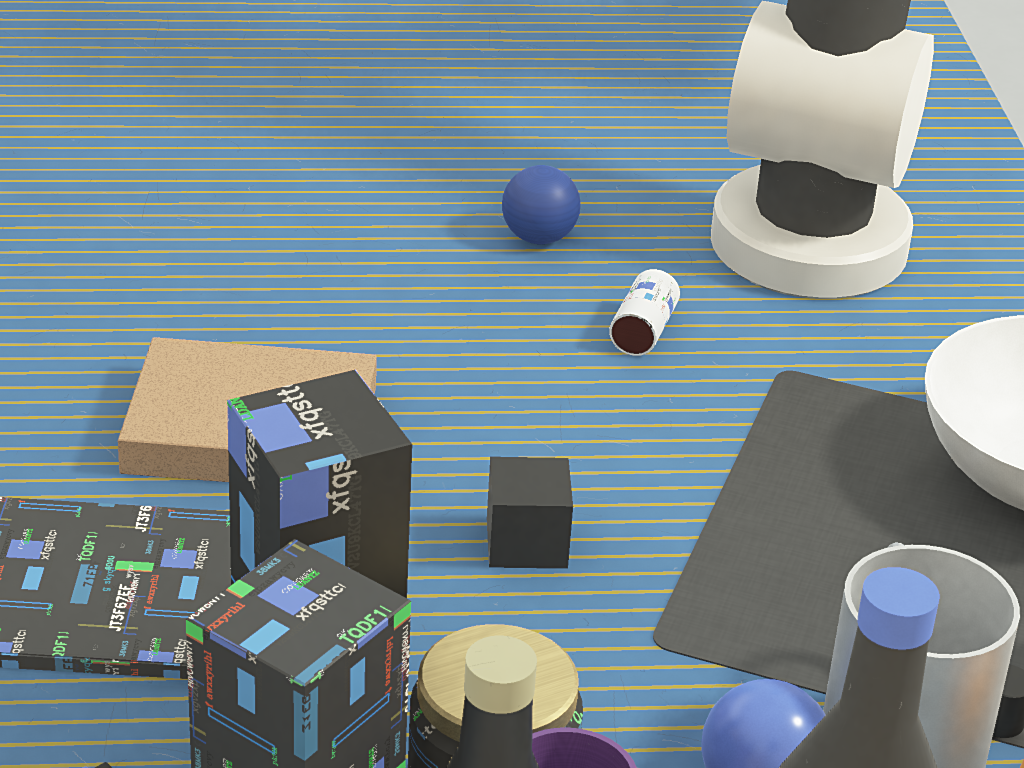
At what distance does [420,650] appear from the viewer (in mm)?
1335

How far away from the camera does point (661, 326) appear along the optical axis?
1.587 m

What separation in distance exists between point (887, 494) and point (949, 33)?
0.673 meters

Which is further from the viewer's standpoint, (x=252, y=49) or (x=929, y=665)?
(x=252, y=49)

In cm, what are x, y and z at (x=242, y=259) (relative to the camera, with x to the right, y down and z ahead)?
(-19.1, -8.8, 166.5)

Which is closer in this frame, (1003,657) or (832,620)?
(1003,657)

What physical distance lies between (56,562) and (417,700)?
29.5 centimetres

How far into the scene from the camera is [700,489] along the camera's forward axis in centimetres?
147.3

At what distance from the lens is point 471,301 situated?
5.367 feet

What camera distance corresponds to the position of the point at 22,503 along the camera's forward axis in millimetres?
1409

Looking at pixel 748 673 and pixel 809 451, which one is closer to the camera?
pixel 748 673

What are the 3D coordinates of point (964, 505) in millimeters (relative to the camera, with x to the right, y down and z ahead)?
(283, 76, 1471)

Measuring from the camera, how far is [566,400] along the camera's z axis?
1.544 m

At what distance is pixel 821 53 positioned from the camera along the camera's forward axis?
1.597 m

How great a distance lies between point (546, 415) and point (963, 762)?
40.3cm

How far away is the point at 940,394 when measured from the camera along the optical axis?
1.503m

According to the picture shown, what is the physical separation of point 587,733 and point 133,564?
0.351 m

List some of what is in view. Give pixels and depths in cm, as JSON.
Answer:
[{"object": "ball", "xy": [541, 204], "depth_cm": 166.5}]
